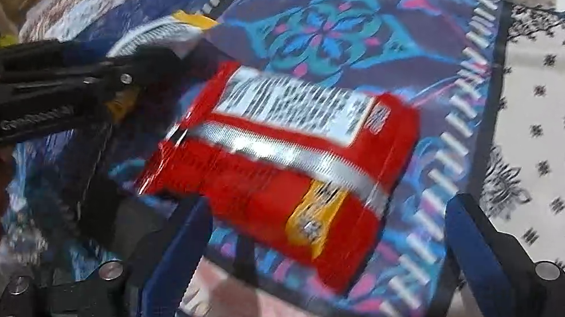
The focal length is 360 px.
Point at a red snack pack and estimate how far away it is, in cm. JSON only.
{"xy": [291, 159], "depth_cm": 13.0}
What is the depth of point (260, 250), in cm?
13.6
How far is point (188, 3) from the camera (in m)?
0.289
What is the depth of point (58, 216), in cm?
17.8
